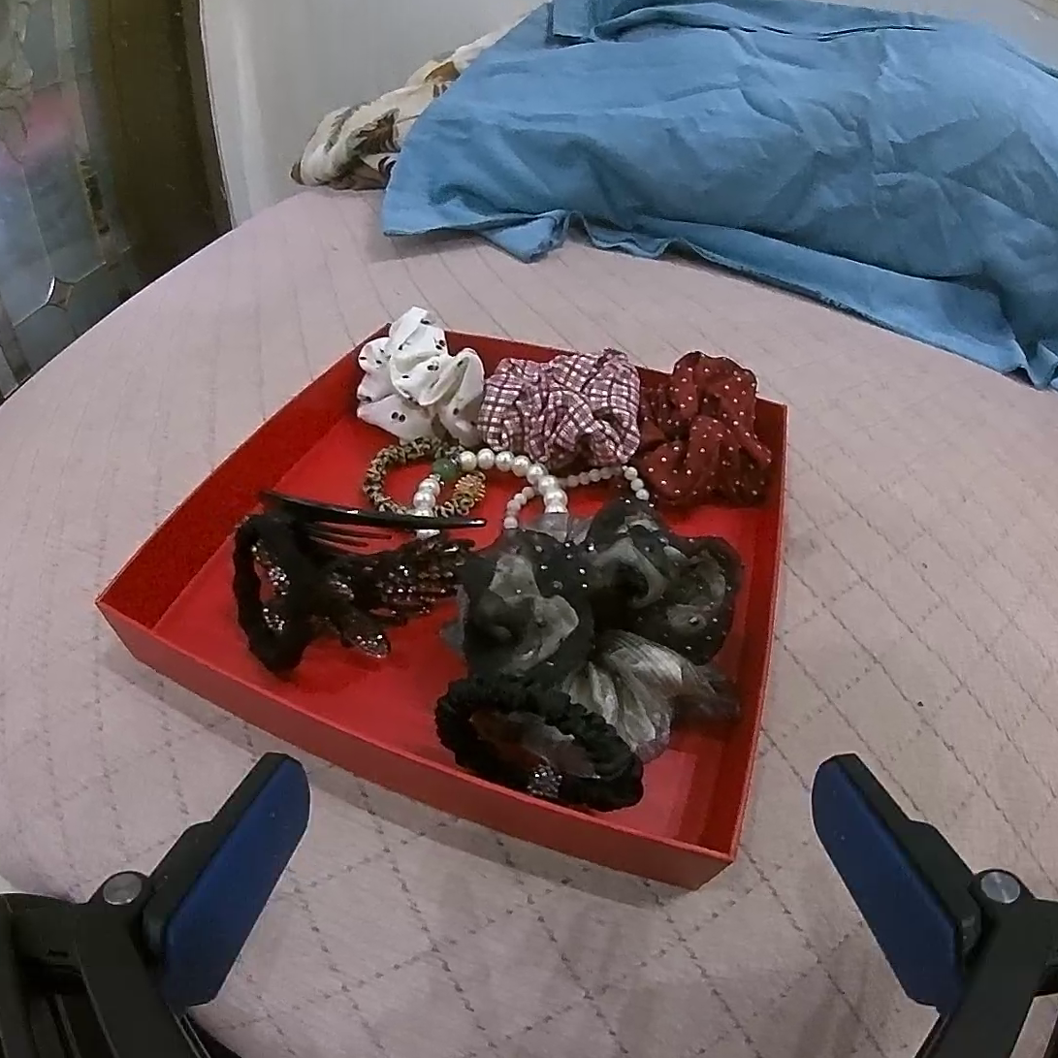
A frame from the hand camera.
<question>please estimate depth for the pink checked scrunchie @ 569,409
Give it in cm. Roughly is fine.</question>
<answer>approximately 25 cm</answer>
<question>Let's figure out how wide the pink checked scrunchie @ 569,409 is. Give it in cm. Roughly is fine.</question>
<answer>approximately 7 cm</answer>
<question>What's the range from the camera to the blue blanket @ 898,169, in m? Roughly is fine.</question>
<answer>approximately 0.39 m</answer>
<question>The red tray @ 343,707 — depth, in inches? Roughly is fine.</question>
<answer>approximately 8 in</answer>
